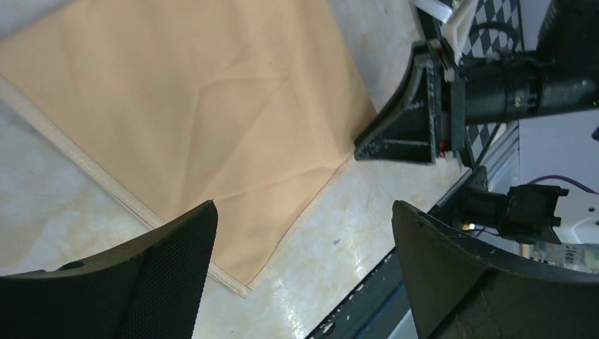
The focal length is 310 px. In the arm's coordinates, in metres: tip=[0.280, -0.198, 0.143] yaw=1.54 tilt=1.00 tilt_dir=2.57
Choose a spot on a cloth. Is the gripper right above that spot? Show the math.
Cloth: pixel (196, 97)
Spot straight below the gripper: (207, 184)
Offset right in the picture: about -0.008 m
Offset up in the picture: about 0.069 m
Picture right, in the arm's axes = (cos(yaw), sin(yaw)) = (cos(1.54), sin(1.54)) = (0.031, 1.000)
Picture up, in the arm's axes = (-sin(yaw), cos(yaw)) = (-1.000, 0.031)
Move = offset right * picture right + offset up * picture up = -0.008 * (0.031, 1.000) + 0.069 * (-1.000, 0.031) = (-0.069, -0.006) m
Target = tip + move = (0.280, -0.198) + (-0.069, -0.006) = (0.211, -0.204) m
Distance to move = sqrt((-0.069)^2 + (-0.006)^2) = 0.069 m
Lined up (within 0.02 m)? 0.069 >= 0.02, so no
